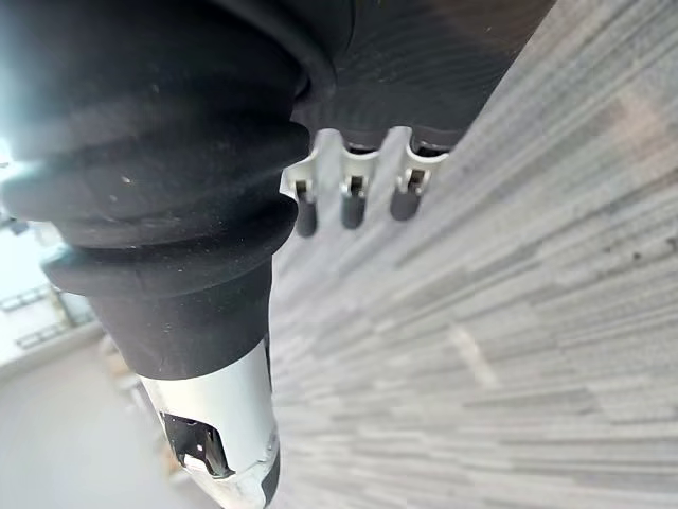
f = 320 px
1. Depth-wise, which is further back, the spot at (x=612, y=341) or the spot at (x=184, y=404)?
the spot at (x=612, y=341)
2. From the camera, how far is the spot at (x=483, y=392)?
83cm
3. Need depth of the spot at (x=671, y=477) from the camera.
57cm
4. Identify whichever of the spot at (x=430, y=87) and the spot at (x=639, y=443) lies farther from the camera.
the spot at (x=639, y=443)
5. what is distance of the spot at (x=648, y=46) to the camera
39cm
